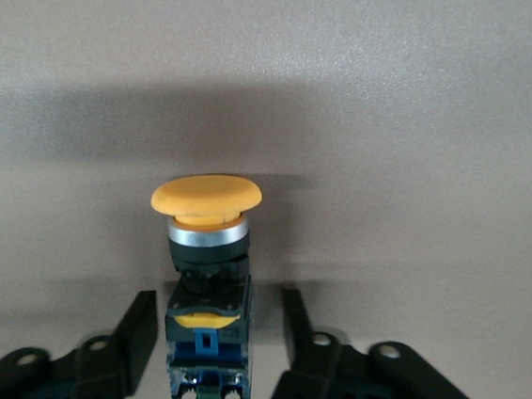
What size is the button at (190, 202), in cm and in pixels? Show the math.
Actual size: about 4.0 cm
Endpoints: (150, 202), (260, 202)
Size in pixels = 260 - 150 = 110 px
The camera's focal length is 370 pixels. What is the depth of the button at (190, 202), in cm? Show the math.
Depth = focal length * actual size / size in pixels = 370 * 4.0 / 110 = 13.5 cm
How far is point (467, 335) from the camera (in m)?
0.154
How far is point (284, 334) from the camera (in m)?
0.153
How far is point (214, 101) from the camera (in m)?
0.138
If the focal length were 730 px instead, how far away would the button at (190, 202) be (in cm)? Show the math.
Depth = focal length * actual size / size in pixels = 730 * 4.0 / 110 = 26.5 cm
